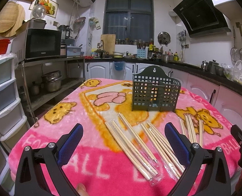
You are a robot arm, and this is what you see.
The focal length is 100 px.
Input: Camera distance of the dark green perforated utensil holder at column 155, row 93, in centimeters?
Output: around 34.8 cm
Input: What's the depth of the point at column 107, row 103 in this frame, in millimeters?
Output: around 398 mm
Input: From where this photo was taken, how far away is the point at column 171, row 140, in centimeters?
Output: around 8.9 cm
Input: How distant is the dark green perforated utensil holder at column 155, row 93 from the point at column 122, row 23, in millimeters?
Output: around 2282 mm
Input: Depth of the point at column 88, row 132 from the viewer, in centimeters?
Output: around 23.6 cm
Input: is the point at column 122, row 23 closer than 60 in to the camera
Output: no
